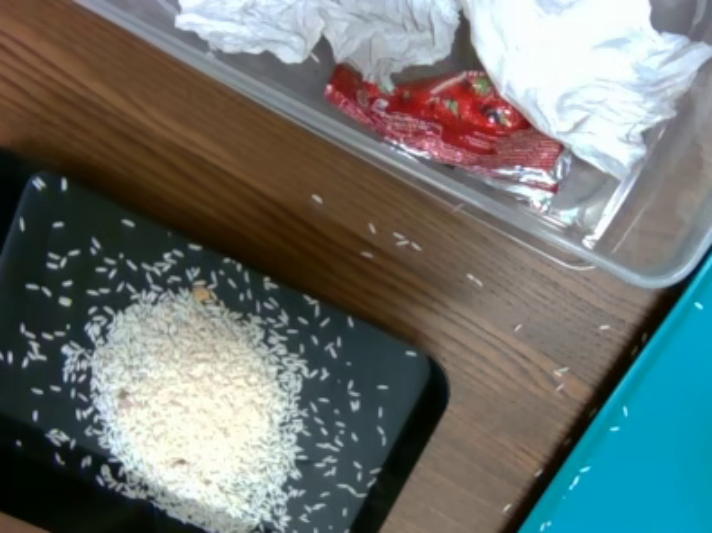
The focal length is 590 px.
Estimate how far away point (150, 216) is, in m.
0.327
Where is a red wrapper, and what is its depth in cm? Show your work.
Position in the image: (449, 119)
Opposite edges: (337, 70), (565, 159)
Size in pixels = √((565 - 337)² + (159 - 70)²) = 245 px
Physical size ≈ 12.1 cm
Depth = focal length × physical size / size in pixels = 590 × 12.1 / 245 = 29.1 cm
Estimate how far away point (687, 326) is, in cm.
34.3
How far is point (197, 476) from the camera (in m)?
0.357
